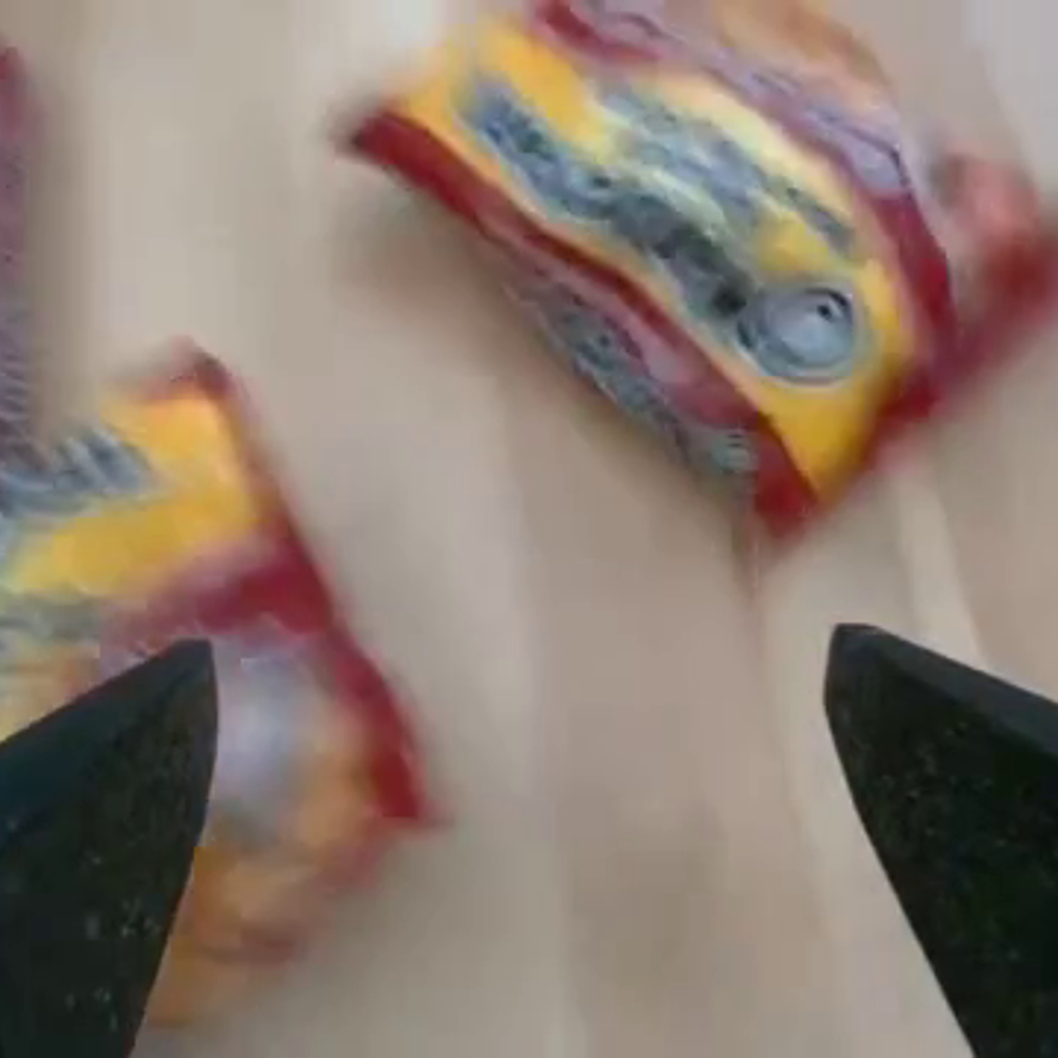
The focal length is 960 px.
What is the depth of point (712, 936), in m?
0.177
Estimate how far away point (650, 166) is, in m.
0.186
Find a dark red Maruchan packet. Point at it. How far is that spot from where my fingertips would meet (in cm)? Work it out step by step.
Where the fingertips would meet: pixel (514, 694), depth: about 10.9 cm
Dark red Maruchan packet: pixel (777, 268), depth: about 17.9 cm
Forward = object depth - fingertip depth = 17.9 - 10.9 = 7.0 cm
Right of the fingertips: about 5.6 cm
Down from the fingertips: about -6.8 cm
Total distance = sqrt(forward^2 + right^2 + down^2) = sqrt(7.0^2 + 5.6^2 + (-6.8)^2) = 11.3 cm
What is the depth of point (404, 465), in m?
0.211
